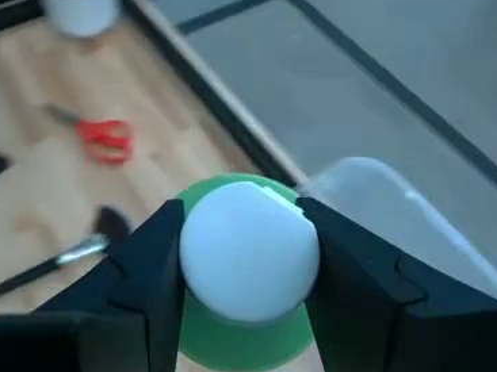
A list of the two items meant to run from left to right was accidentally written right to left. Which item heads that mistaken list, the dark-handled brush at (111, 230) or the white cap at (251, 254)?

the white cap

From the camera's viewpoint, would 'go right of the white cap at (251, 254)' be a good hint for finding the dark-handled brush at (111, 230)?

no

